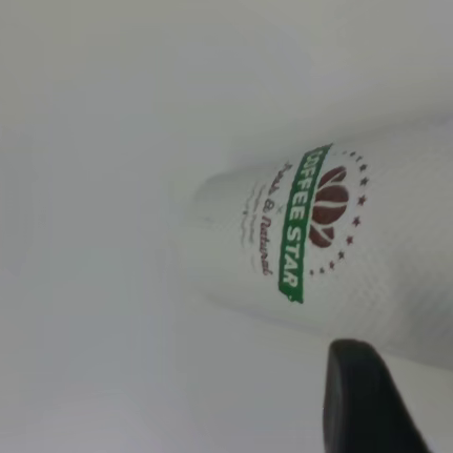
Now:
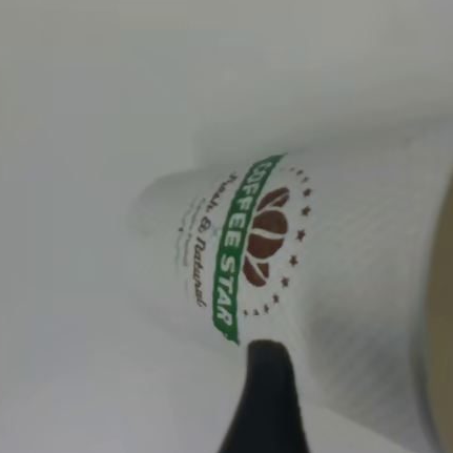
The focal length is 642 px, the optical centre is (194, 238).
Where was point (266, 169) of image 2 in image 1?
[319, 156]
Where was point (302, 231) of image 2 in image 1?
[362, 197]
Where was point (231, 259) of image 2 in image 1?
[297, 229]
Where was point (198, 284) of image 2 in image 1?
[264, 256]
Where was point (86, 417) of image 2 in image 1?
[127, 416]
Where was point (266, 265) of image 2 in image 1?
[331, 229]
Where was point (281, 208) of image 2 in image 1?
[340, 182]
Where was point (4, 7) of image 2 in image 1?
[35, 51]
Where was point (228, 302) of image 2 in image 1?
[295, 266]
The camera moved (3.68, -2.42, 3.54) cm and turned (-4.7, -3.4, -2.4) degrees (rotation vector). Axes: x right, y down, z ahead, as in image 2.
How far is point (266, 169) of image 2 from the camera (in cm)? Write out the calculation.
In image 1: (319, 156)
Lens distortion: small
With the camera's turn undone = (319, 156) rotated by (4.7, 3.4, 2.4) degrees = (366, 107)
Disparity in x = 366 − 266 = 100 px
Pixels from centre = 366 − 194 = 172 px
Depth = (focal length × move right − pixels from centre × move ahead) / disparity = (642 × 3.68 − 172 × 3.54) / 100 = (2362.56 − 608.88) / 100 = 1753.68 / 100 = 17.5 cm
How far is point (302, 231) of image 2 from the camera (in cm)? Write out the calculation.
In image 1: (362, 197)
Lens distortion: small
With the camera's turn undone = (362, 197) rotated by (4.7, 3.4, 2.4) degrees = (408, 151)
Disparity in x = 408 − 302 = 106 px
Pixels from centre = 408 − 194 = 214 px
Depth = (focal length × move right − pixels from centre × move ahead) / disparity = (642 × 3.68 − 214 × 3.54) / 106 = (2362.56 − 757.56) / 106 = 1605 / 106 = 15.1 cm
